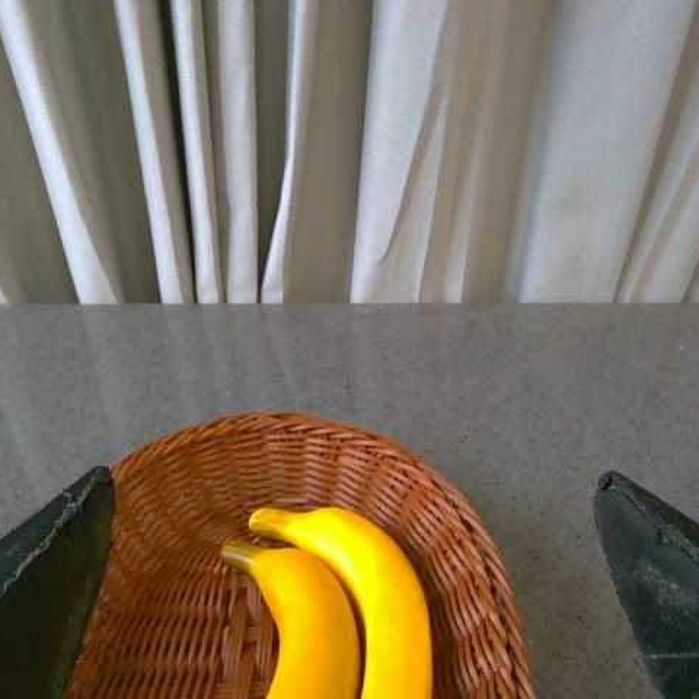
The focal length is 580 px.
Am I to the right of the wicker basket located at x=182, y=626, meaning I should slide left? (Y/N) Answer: Y
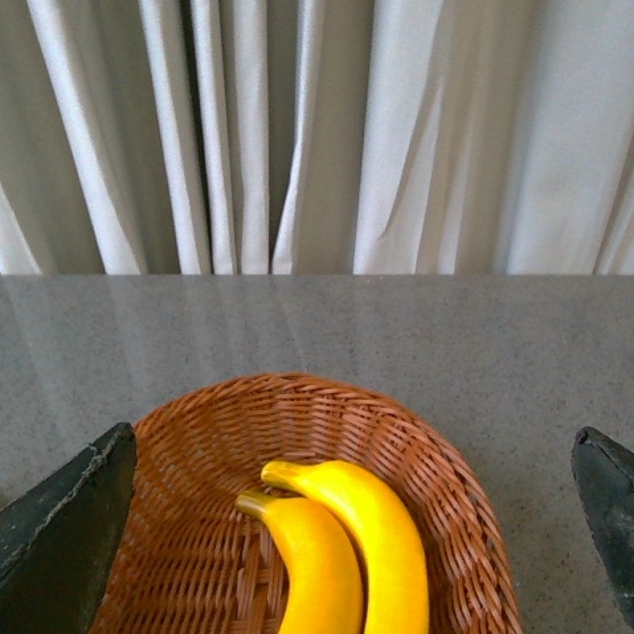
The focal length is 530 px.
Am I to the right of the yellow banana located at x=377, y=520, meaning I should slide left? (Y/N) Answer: N
